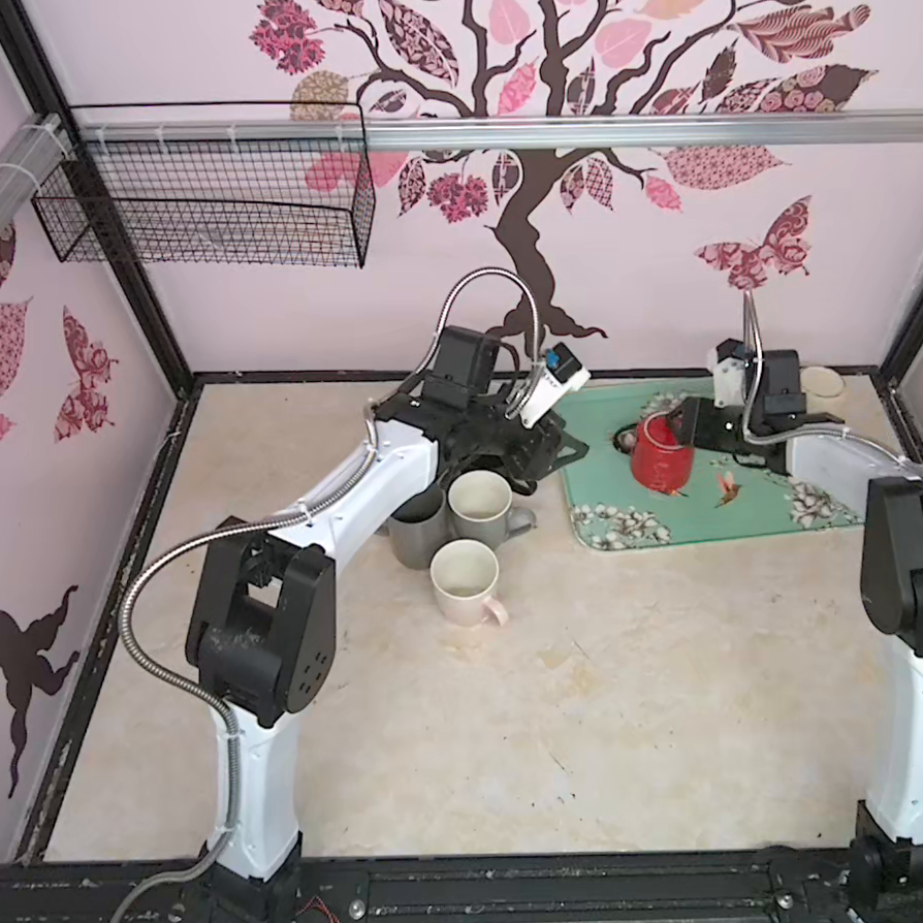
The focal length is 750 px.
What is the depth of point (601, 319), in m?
1.217
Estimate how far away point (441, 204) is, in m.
1.050
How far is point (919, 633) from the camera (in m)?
0.599
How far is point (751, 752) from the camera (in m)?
0.862
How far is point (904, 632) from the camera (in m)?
0.604
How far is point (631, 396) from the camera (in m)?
1.208
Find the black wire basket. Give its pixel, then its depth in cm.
(308, 199), 81.3 cm
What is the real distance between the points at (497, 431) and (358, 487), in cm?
23.1
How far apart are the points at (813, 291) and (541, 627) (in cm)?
68.5
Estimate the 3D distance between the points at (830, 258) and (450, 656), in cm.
81.6
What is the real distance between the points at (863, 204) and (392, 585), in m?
0.851
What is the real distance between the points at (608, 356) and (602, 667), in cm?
53.3
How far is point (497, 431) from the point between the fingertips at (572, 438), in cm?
14.3
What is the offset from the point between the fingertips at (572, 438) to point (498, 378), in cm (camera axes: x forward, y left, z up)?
-13.1, 8.8, 6.1
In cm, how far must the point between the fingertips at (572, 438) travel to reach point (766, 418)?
22.3
